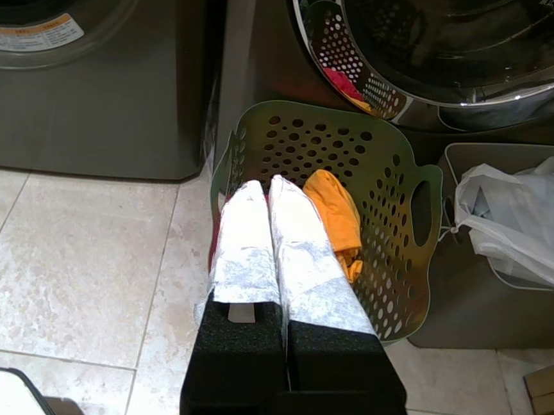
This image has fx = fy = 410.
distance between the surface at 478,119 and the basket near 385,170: 0.156m.
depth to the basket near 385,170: 0.722m.
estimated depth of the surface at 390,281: 0.629m.
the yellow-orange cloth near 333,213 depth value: 0.748m.
